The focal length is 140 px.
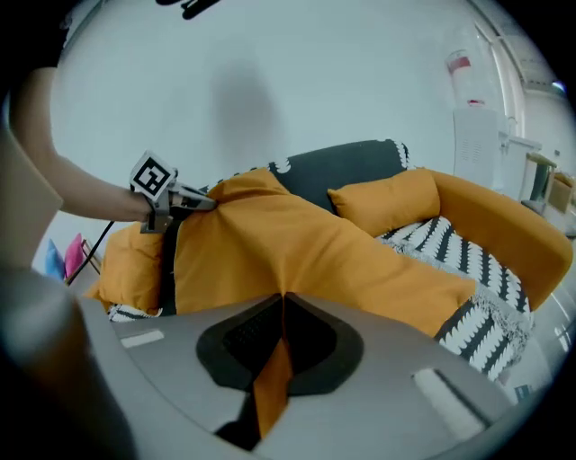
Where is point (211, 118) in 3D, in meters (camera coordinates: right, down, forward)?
(-0.285, -0.407, 0.375)

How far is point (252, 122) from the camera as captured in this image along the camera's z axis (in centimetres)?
40.0

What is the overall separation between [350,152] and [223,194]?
0.429 metres

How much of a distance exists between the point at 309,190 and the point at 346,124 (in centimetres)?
30.2

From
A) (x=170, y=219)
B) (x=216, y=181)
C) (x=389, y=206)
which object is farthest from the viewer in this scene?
(x=216, y=181)

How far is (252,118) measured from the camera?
15.41 inches

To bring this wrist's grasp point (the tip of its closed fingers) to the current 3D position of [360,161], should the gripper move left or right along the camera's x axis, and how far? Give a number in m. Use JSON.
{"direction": "right", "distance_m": 0.254}

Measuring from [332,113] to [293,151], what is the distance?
0.203 metres

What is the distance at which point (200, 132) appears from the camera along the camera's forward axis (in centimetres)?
39.7

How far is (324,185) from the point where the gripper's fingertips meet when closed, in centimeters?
39.4

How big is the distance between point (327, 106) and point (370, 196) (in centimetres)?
35.6

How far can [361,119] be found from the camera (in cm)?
39.4

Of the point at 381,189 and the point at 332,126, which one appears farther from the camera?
the point at 332,126

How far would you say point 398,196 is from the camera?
1.131 ft

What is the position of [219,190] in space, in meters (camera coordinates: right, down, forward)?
(-0.158, -0.087, 0.283)

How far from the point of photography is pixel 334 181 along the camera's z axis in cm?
42.2

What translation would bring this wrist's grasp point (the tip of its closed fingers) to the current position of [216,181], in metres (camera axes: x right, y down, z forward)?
(-0.283, -0.242, 0.386)

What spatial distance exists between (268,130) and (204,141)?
24.9 centimetres

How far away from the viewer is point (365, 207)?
1.186ft

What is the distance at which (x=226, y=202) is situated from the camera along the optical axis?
27.6cm

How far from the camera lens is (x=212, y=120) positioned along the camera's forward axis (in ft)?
1.251

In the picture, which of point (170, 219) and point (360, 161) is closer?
point (170, 219)

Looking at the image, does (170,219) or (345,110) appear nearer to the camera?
(170,219)

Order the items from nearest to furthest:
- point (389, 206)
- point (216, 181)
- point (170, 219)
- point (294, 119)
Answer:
point (170, 219)
point (389, 206)
point (294, 119)
point (216, 181)

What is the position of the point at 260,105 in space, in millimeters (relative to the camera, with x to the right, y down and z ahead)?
(-98, -429, 370)

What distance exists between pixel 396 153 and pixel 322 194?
0.336 meters
